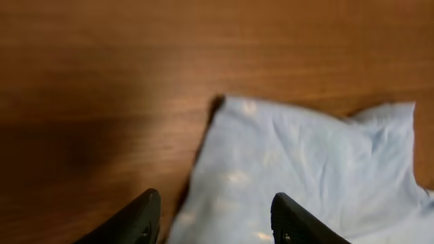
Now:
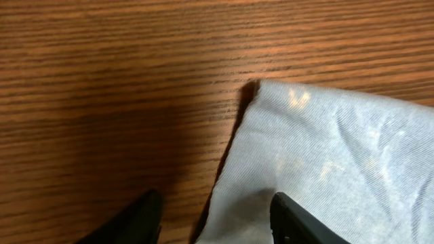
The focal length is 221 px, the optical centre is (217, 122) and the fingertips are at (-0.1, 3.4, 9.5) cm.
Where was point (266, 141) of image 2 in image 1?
[228, 137]
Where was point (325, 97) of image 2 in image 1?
[265, 107]
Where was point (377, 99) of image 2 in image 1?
[295, 109]
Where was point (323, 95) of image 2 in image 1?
[264, 106]
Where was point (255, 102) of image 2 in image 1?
[222, 110]
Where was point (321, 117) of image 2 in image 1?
[263, 120]
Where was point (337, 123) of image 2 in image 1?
[273, 124]
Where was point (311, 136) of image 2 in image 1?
[257, 133]
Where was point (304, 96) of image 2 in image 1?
[253, 106]
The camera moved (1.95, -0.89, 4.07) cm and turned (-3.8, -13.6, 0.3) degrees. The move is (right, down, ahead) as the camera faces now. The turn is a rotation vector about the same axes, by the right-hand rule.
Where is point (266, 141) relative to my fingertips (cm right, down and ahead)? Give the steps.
Same point in image 1: (228, 137)
Lens distortion: small
With the camera's turn undone = (228, 137) rotated by (3.8, 13.6, -0.3) degrees = (282, 122)
Disparity in y = 122 - 141 = -19 px
Pixels from centre = 122 - 122 = 0 px
Depth = (focal length * move down - pixels from centre * move ahead) / disparity = (221 * (-0.89) - 0 * 4.07) / (-19) = (-196.69 - 0) / (-19) = -196.69 / (-19) = 10.4 cm
Right of the camera = (x - centre x) * depth / focal length = (266 - 217) * 10.4 / 221 = 2.3 cm
Down from the camera = (y - centre y) * depth / focal length = (141 - 122) * 10.4 / 221 = 0.9 cm
From the fingertips = (right, down, depth) - fingertips = (2.3, 0.9, 10.4) - (-0.1, 3.4, 9.5) = (2.4, -2.5, 0.9) cm
If I closed now, would that point be between the fingertips? no
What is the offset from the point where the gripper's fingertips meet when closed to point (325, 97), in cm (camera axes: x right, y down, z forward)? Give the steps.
Same point in image 1: (265, 107)
Lens distortion: small
With the camera's turn undone = (265, 107) rotated by (3.8, 13.6, -0.3) degrees = (325, 90)
Disparity in y = 90 - 97 = -7 px, too small to triangulate
Estimated depth ≈ 9.3 cm
Right of the camera = (x - centre x) * depth / focal length = (325 - 217) * 9.3 / 221 = 4.5 cm
Down from the camera = (y - centre y) * depth / focal length = (97 - 122) * 9.3 / 221 = -1.1 cm
From the fingertips = (right, down, depth) - fingertips = (4.5, -1.1, 9.3) - (-0.1, 3.4, 9.5) = (4.6, -4.5, -0.2) cm
If I closed now, would that point be between the fingertips? no
